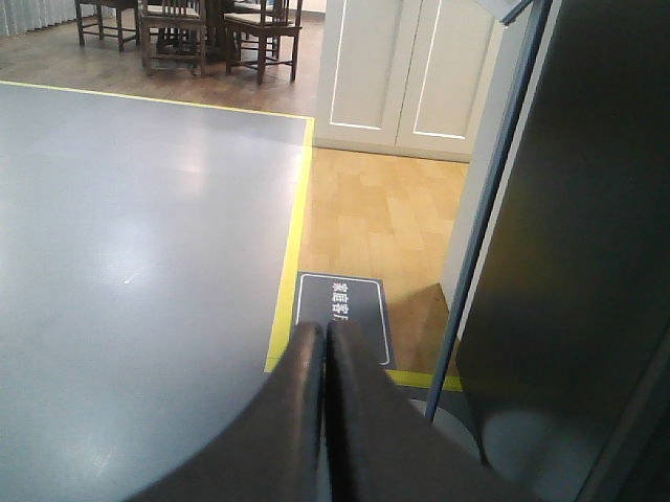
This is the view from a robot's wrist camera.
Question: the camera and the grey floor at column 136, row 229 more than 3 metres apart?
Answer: no

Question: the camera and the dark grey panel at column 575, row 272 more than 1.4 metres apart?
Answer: no

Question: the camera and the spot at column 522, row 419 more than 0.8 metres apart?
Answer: yes

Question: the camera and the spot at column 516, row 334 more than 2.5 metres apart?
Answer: no

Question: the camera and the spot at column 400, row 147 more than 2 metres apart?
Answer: yes

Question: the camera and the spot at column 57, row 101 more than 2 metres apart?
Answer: yes

